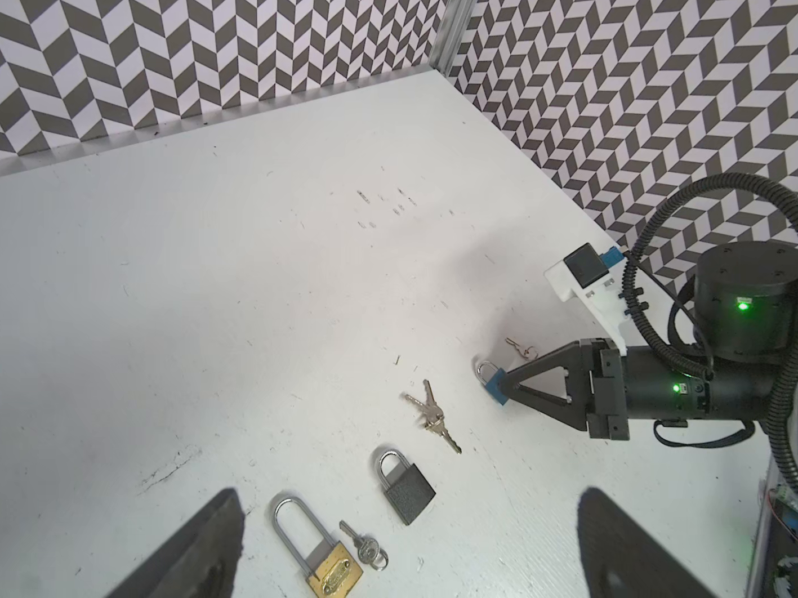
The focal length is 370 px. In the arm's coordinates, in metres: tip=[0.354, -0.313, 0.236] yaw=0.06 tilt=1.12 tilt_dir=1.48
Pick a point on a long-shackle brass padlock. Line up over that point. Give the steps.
Long-shackle brass padlock: pixel (333, 571)
Where the gripper would land: (311, 561)
Offset right in the picture ≈ 0.014 m
Offset up in the picture ≈ -0.006 m
Picture right, in the arm's axes = (cos(yaw), sin(yaw)) = (cos(0.06), sin(0.06)) = (0.998, 0.060)
Picture up, in the arm's axes = (-sin(yaw), cos(yaw)) = (-0.060, 0.998)
Move = offset right * picture right + offset up * picture up = 0.014 * (0.998, 0.060) + (-0.006) * (-0.060, 0.998) = (0.014, -0.005) m
Target = tip + move = (0.354, -0.313) + (0.014, -0.005) = (0.368, -0.318) m
Distance to move = sqrt(0.014^2 + (-0.005)^2) = 0.015 m
Lined up before moving (within 0.02 m)? 0.015 < 0.02, so yes
